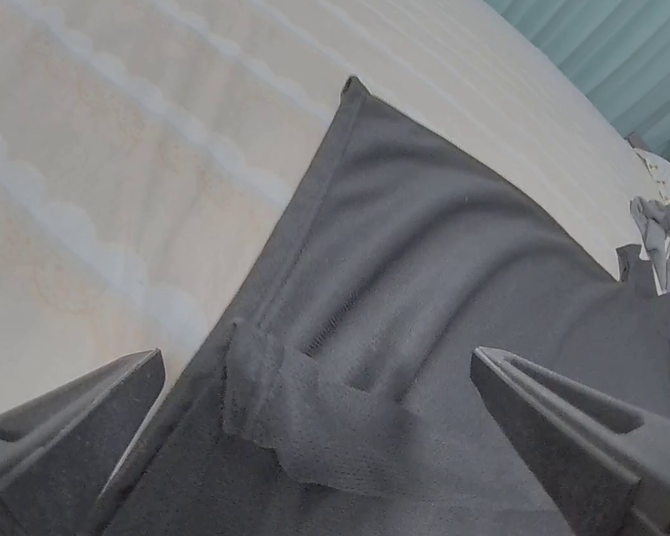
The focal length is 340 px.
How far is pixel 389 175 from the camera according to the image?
20.5 cm

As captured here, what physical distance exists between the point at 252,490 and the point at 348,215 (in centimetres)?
13.1

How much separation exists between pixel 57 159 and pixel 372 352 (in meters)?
0.163

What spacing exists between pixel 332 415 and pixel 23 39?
9.66 inches

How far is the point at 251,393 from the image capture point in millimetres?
121

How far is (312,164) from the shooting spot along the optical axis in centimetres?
18.2

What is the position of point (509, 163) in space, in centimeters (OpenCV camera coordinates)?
(18.1, -10.1, 31.2)

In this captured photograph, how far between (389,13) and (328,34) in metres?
0.163

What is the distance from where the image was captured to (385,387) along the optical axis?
14.9 centimetres

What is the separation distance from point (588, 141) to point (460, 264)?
66.7 centimetres

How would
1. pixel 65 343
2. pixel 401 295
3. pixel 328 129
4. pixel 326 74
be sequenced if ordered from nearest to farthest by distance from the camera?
1. pixel 65 343
2. pixel 401 295
3. pixel 328 129
4. pixel 326 74

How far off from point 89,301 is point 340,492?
11.8 centimetres

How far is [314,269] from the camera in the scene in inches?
6.10

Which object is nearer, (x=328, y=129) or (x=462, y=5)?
(x=328, y=129)

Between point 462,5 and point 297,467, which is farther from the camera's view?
point 462,5

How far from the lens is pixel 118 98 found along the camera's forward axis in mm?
136

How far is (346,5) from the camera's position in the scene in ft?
0.973

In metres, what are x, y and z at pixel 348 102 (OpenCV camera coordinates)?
(0.011, -0.114, 0.216)

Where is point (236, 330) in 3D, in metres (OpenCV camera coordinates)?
(-0.038, 0.025, 0.130)

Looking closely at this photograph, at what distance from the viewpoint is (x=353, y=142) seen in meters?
0.203

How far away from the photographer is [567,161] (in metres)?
0.428

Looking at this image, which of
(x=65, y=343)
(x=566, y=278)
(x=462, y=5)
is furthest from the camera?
(x=462, y=5)

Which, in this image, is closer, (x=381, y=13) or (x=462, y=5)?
(x=381, y=13)
